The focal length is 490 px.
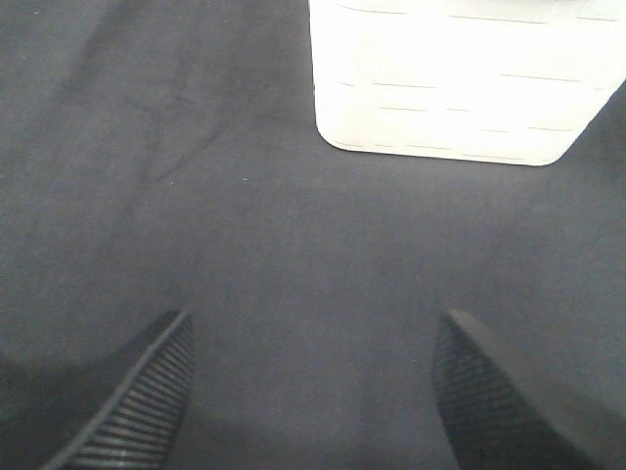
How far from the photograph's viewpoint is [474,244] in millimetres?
374

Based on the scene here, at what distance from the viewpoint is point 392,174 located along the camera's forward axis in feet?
1.338

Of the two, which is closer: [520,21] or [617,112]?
[520,21]

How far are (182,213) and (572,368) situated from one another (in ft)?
0.972

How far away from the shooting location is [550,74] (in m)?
0.321

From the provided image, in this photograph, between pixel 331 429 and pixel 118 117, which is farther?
pixel 118 117

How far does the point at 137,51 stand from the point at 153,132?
0.109 metres

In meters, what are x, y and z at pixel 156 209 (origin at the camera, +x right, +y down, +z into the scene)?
(-0.122, -0.007, 0.384)

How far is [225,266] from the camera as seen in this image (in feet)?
1.174

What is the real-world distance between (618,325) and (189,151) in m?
0.350

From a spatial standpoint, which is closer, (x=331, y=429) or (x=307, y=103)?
(x=331, y=429)

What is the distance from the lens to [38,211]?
1.247 ft

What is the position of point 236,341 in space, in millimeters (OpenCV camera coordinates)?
(-52, 82, 329)

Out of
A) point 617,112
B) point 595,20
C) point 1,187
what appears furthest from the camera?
point 617,112

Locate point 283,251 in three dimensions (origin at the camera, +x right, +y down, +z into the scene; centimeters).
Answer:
(-2.2, 2.5, 36.7)

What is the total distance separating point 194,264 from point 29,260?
118 millimetres

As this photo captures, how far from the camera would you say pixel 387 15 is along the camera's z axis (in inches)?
11.54

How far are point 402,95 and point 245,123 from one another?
0.489ft

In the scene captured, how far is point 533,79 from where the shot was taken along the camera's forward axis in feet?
1.071

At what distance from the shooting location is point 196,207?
15.17 inches

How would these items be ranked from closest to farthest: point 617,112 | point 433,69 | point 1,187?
point 433,69 < point 1,187 < point 617,112

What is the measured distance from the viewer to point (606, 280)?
0.361 meters
